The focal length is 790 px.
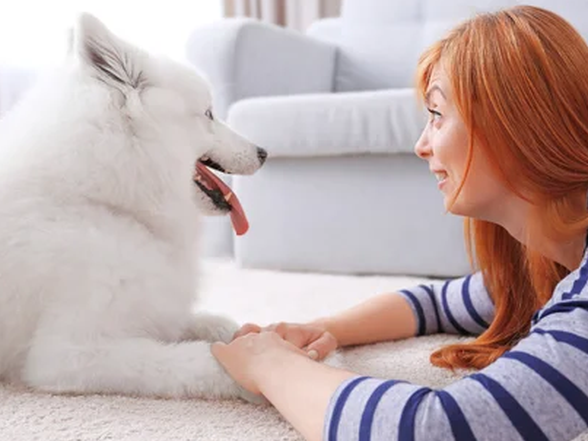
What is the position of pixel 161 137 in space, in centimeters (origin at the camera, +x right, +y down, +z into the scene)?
(-23, -14, 140)

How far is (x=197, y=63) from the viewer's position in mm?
2953

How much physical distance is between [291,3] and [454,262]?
2.67 metres

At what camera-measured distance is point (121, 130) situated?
4.48ft

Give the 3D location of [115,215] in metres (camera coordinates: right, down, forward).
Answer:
(-0.31, -0.01, 1.38)

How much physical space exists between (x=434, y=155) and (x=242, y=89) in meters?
1.91

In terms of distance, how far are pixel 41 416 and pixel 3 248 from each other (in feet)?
0.95

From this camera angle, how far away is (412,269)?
8.27ft

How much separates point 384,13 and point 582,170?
107 inches

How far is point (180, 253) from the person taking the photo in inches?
57.2

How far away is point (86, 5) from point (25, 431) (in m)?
3.81

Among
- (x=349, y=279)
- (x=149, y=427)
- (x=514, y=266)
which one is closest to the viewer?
(x=149, y=427)

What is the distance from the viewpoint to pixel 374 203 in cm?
257

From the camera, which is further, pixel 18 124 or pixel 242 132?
pixel 242 132

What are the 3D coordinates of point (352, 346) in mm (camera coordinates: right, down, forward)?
(117, 253, 1573)

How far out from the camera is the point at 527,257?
129cm

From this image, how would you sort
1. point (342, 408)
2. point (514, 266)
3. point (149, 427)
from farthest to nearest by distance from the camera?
point (514, 266)
point (149, 427)
point (342, 408)

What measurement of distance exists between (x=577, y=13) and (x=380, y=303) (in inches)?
81.8

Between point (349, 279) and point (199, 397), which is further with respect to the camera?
point (349, 279)

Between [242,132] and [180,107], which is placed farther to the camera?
[242,132]

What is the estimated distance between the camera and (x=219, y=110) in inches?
115

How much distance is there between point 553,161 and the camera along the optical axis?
99 cm

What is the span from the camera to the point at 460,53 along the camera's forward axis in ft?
3.41
